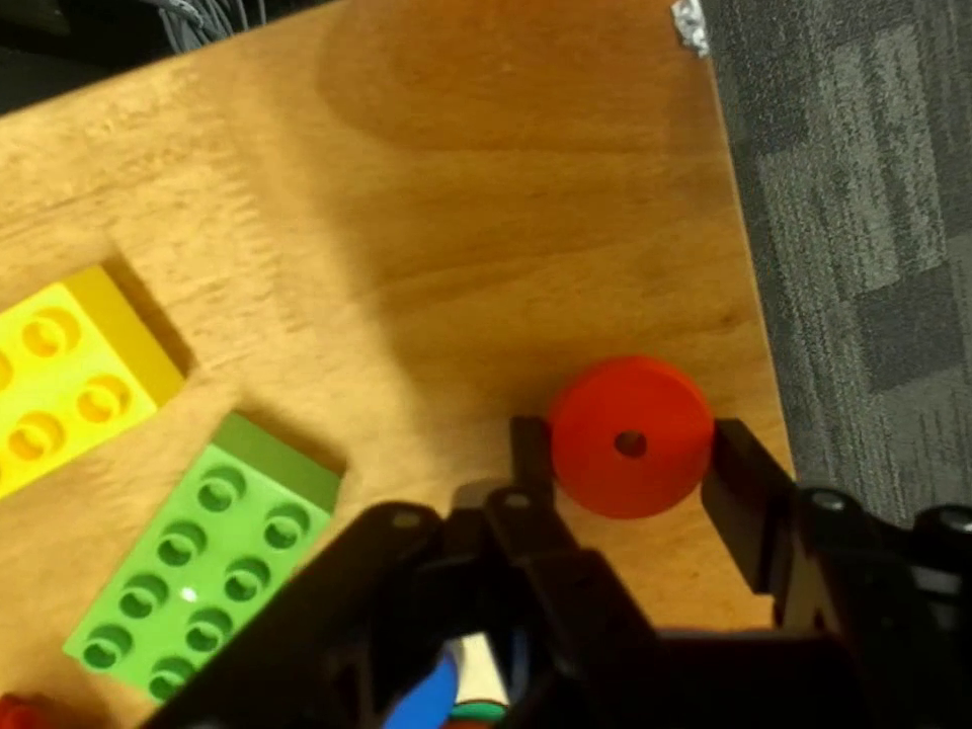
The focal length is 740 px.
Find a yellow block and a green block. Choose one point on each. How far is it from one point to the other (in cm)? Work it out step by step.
Yellow block: pixel (6, 405), depth ≈ 14.8 cm
Green block: pixel (197, 567), depth ≈ 16.4 cm
Gap in the image plane ≈ 4.8 cm
Depth gap = 16.4 − 14.8 = 1.6 cm
Distance = √(gap in the image plane² + depth gap²) = √(4.8² + 1.6²) = 5.1 cm
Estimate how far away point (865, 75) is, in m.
1.03
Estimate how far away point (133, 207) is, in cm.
15.6
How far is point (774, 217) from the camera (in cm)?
107.3
